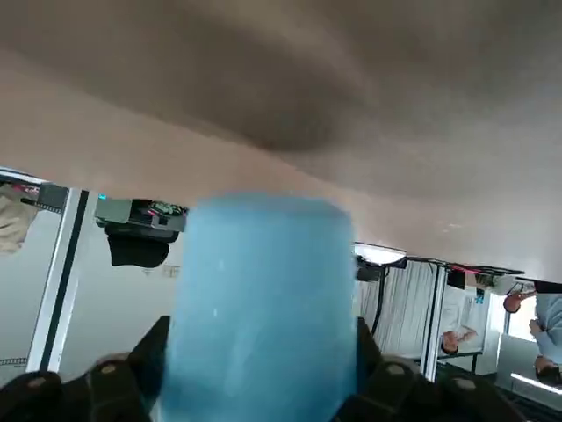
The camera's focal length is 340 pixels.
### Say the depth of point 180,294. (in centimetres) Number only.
12.2

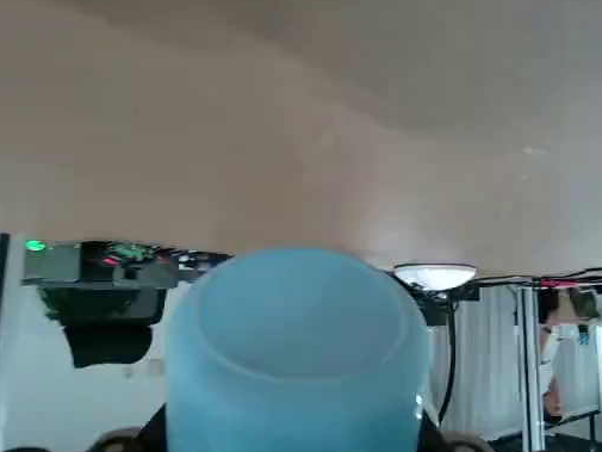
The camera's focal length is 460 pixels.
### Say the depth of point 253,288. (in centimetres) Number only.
9.9

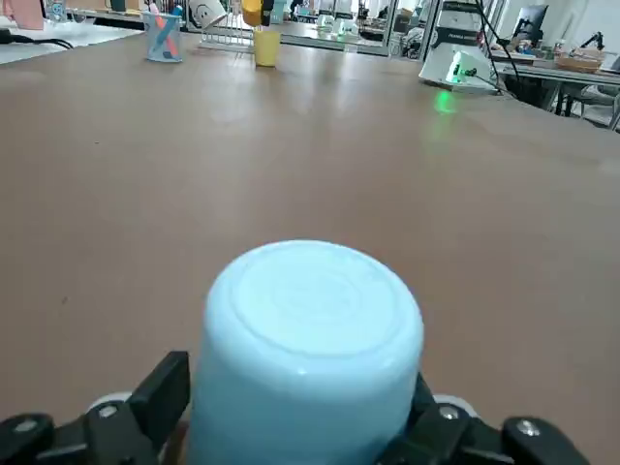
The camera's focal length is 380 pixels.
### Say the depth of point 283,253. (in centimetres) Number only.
10.8

